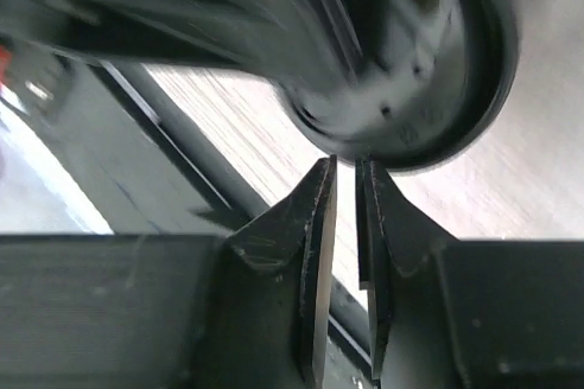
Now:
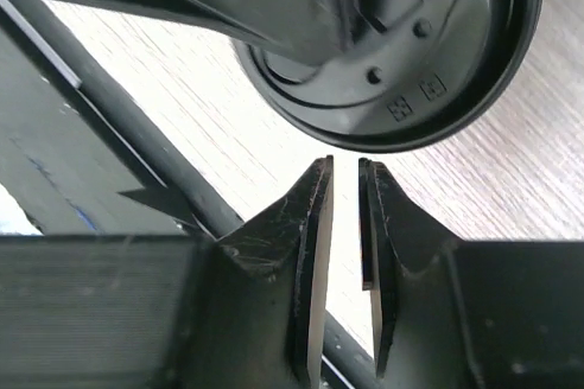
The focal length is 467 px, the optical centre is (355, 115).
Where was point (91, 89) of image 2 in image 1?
[170, 125]
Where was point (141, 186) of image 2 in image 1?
[209, 207]
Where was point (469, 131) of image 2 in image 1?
[495, 151]
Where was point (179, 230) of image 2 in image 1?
hidden
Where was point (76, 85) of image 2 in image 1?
[156, 122]
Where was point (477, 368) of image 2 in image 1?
on the gripper
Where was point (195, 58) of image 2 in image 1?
[254, 95]
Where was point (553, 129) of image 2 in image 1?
[572, 149]
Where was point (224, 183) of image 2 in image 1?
hidden
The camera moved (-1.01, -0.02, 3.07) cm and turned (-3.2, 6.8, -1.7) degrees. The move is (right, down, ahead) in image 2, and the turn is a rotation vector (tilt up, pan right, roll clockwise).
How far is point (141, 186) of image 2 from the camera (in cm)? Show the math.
Match in image 1: (209, 207)
Lens distortion: small
Corrected for the turn = (209, 207) rotated by (3.2, -6.8, 1.7) degrees = (145, 178)
Shift in y = 178 - 186 = -8 px, too small to triangulate
Depth ~ 29.7 cm
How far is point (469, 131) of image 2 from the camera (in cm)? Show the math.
Match in image 1: (495, 151)
Lens distortion: small
Corrected for the turn = (495, 151) rotated by (3.2, -6.8, 1.7) degrees = (435, 127)
Shift in x = 435 - 469 = -34 px
Pixels from centre = 435 - 355 = 80 px
Depth = (focal length * move right - pixels from centre * move ahead) / shift = (467 * (-1.01) - 80 * 3.07) / (-34) = (-471.67 - 245.6) / (-34) = -717.27 / (-34) = 21.1 cm
